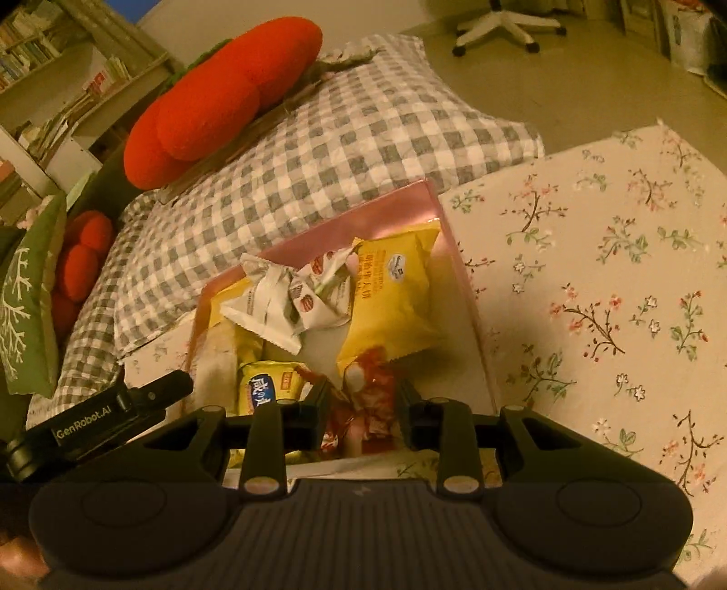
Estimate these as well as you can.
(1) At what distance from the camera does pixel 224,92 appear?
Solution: Roughly 31.4 centimetres.
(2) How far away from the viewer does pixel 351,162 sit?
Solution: Estimated at 29.9 centimetres.
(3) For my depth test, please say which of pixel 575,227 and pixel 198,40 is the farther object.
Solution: Pixel 198,40 is further away.
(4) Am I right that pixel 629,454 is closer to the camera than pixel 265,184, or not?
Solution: Yes
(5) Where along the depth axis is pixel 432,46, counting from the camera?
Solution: It's 136.4 centimetres away.
